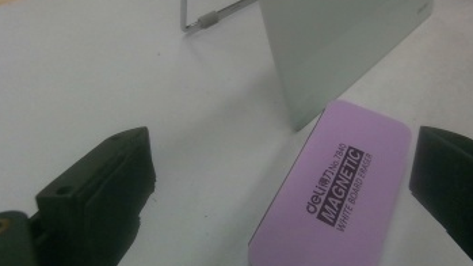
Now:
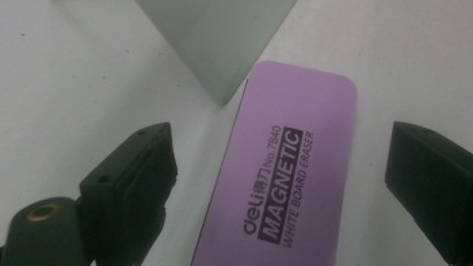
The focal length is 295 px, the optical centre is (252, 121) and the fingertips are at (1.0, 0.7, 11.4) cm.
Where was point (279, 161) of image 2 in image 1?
[342, 168]
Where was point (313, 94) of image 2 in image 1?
[375, 129]
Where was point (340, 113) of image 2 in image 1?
[397, 147]
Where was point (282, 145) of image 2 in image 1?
[346, 158]
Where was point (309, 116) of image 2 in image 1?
[370, 143]
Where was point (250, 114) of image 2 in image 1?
[322, 132]
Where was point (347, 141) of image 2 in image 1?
[400, 168]
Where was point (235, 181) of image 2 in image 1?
[304, 174]
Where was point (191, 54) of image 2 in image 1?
[288, 81]
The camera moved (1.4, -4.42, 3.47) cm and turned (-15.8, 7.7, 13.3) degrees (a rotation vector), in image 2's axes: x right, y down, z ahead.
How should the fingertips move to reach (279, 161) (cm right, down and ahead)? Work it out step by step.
Match in image 1: (342, 168)
Lens distortion: small
Corrected for the turn = (342, 168) rotated by (15.8, -7.7, -13.3) degrees = (299, 70)
Parallax in y = 70 - 161 = -91 px
Pixels from centre = 70 - 121 = -51 px
Depth = (focal length × move down - pixels from centre × move ahead) / parallax = (295 × (-4.42) - (-51) × 3.47) / (-91) = (-1303.9 - (-176.97)) / (-91) = -1126.93 / (-91) = 12.4 cm
Right of the camera = (x - centre x) × depth / focal length = (279 - 252) × 12.4 / 295 = 1.1 cm
Down from the camera = (y - centre y) × depth / focal length = (161 - 121) × 12.4 / 295 = 1.7 cm
From the fingertips = (right, down, depth) - fingertips = (1.1, 1.7, 12.4) - (1.0, 0.7, 11.4) = (0.1, 1.0, 1.0) cm
Is that point where the fingertips would close? maybe
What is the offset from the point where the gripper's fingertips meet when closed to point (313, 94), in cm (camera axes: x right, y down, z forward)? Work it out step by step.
Match in image 1: (375, 129)
Lens distortion: small
Corrected for the turn = (375, 129) rotated by (15.8, -7.7, -13.3) degrees = (324, 24)
Parallax in y = 24 - 94 = -70 px
Pixels from centre = 24 - 121 = -97 px
Depth = (focal length × move down - pixels from centre × move ahead) / parallax = (295 × (-4.42) - (-97) × 3.47) / (-70) = (-1303.9 - (-336.59)) / (-70) = -967.31 / (-70) = 13.8 cm
Right of the camera = (x - centre x) × depth / focal length = (313 - 252) × 13.8 / 295 = 2.9 cm
Down from the camera = (y - centre y) × depth / focal length = (94 - 121) × 13.8 / 295 = -1.3 cm
From the fingertips = (right, down, depth) - fingertips = (2.9, -1.3, 13.8) - (1.0, 0.7, 11.4) = (1.9, -2.0, 2.4) cm
Is that point where the fingertips would close? no
